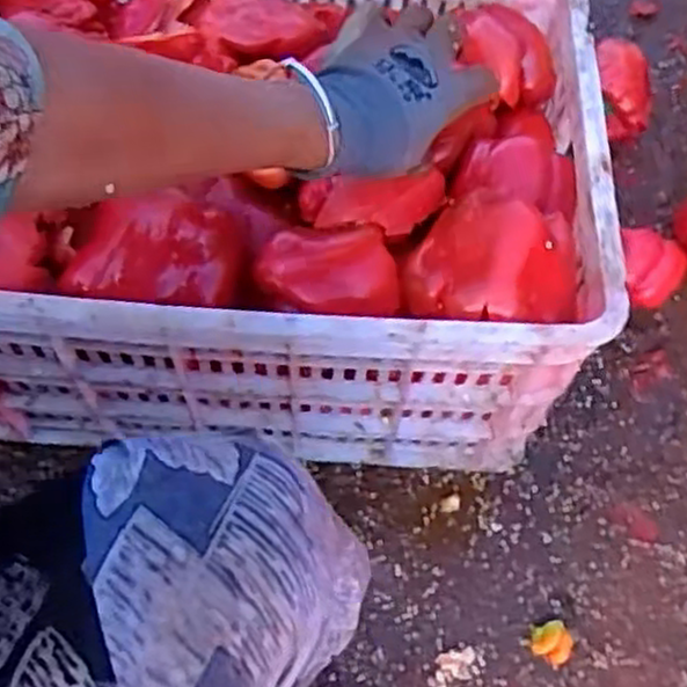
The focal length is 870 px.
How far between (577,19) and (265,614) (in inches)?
21.13

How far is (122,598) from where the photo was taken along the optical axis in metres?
0.333

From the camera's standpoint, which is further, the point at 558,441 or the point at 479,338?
the point at 558,441

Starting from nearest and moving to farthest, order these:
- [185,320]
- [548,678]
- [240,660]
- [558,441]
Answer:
[240,660]
[185,320]
[548,678]
[558,441]

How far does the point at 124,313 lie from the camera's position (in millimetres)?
556

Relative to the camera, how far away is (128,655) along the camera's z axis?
0.329 meters

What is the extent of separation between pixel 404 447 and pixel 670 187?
44.6 centimetres

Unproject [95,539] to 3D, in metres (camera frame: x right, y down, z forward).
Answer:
(-0.095, 0.074, 0.343)

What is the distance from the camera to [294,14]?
693mm

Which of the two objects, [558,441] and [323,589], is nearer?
[323,589]

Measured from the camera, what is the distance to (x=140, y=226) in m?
0.584

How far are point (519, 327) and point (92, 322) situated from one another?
0.273m

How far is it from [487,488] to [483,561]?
0.064m

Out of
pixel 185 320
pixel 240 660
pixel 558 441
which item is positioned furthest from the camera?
pixel 558 441

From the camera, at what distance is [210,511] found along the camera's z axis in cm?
33.8

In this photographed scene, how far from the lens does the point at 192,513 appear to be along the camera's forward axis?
1.107ft

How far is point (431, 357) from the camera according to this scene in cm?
59.0

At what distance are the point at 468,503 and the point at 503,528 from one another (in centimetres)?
3.7

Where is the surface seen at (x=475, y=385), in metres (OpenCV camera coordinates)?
(0.097, 0.030, 0.655)

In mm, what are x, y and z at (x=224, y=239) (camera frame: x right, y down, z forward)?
(-80, -71, 582)

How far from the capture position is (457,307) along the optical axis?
0.576m

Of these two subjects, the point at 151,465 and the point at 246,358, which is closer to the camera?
the point at 151,465

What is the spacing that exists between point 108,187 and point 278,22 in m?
0.342
